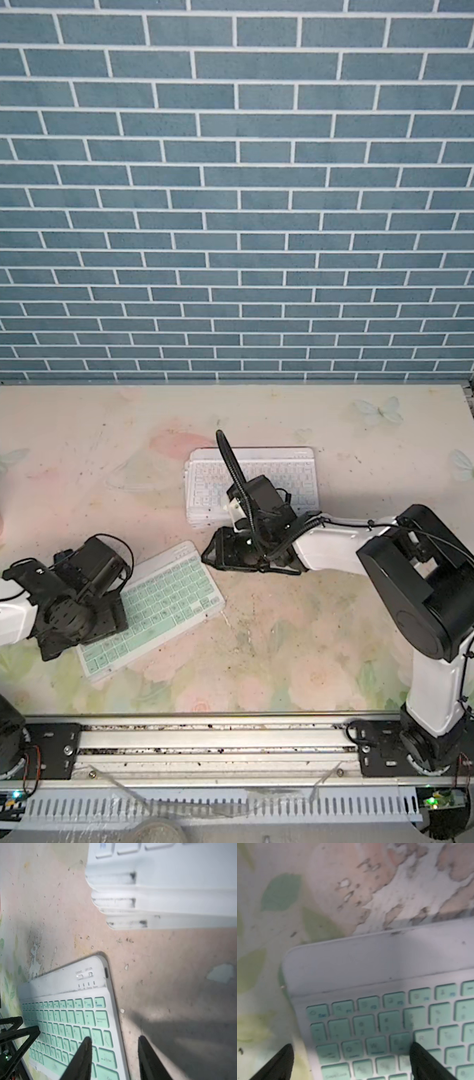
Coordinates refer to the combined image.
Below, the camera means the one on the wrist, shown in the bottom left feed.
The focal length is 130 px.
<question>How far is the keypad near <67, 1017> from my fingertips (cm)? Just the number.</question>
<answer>8.8</answer>
